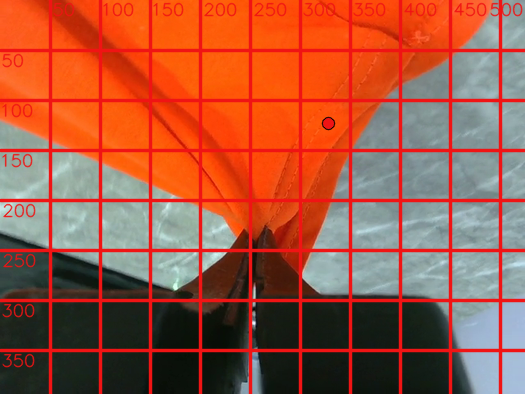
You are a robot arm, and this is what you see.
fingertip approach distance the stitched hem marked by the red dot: 4.7 cm
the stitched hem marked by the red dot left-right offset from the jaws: Right: 3.4 cm
